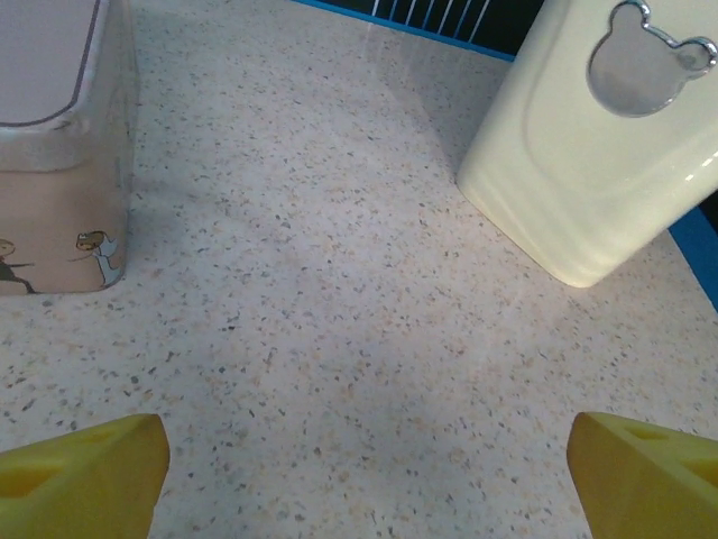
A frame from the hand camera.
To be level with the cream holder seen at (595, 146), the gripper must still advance 15.7 cm.
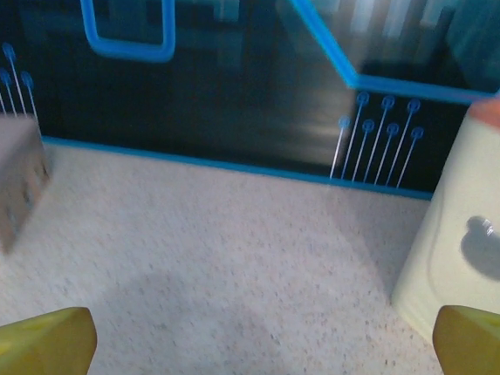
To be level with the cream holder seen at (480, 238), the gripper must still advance 13.8 cm.
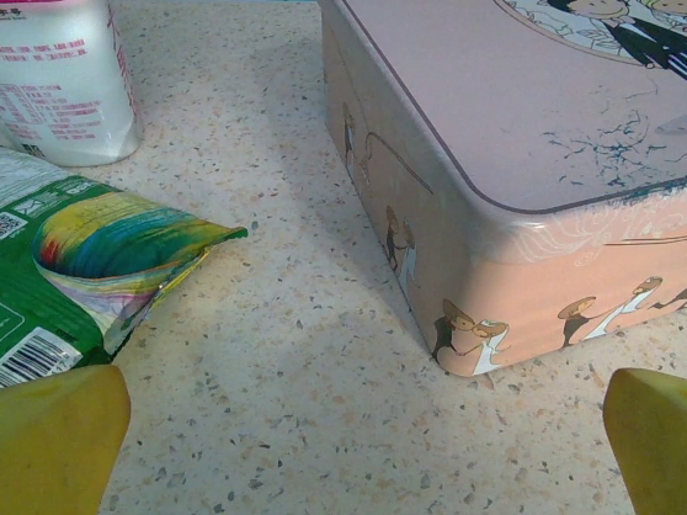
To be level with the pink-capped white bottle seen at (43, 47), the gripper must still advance 13.3 cm.
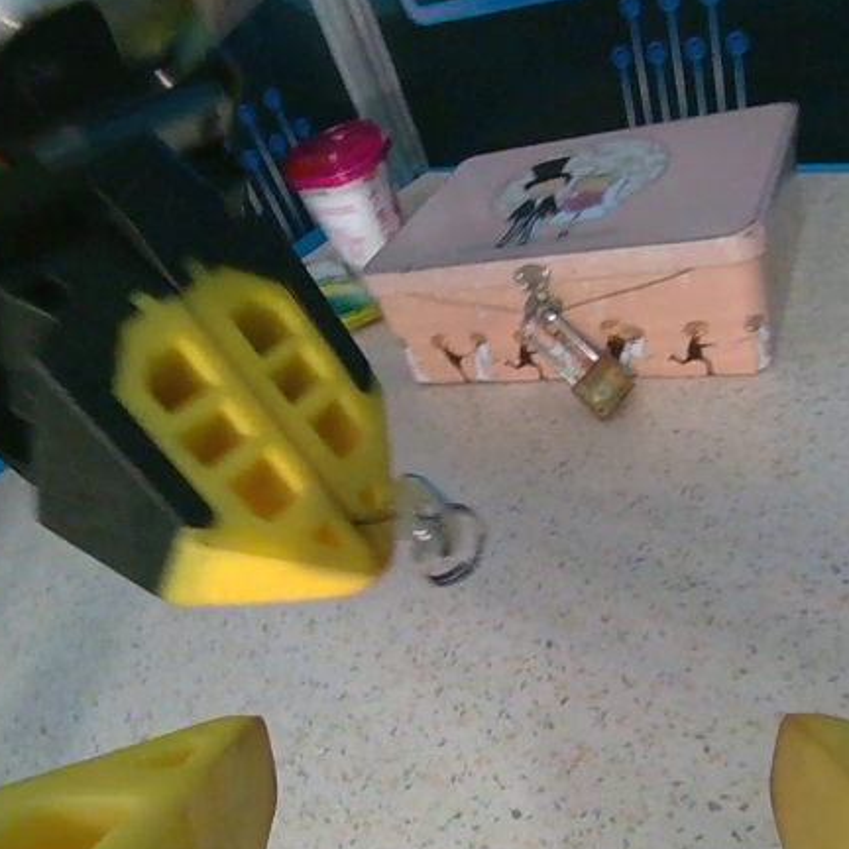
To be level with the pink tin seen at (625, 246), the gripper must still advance 34.3 cm.
